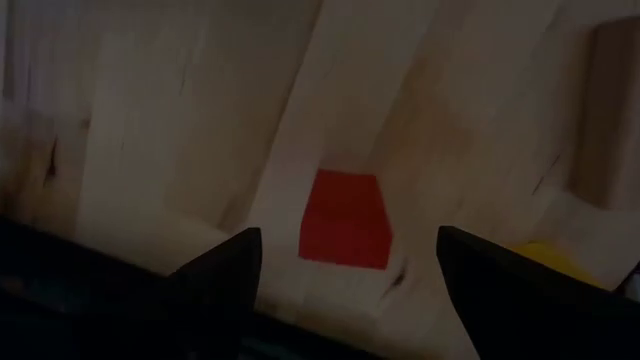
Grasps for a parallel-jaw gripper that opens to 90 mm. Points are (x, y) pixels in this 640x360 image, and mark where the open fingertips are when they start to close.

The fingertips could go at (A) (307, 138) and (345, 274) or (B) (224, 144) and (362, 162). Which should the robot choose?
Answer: A

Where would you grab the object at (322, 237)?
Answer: [[329, 271], [361, 140]]

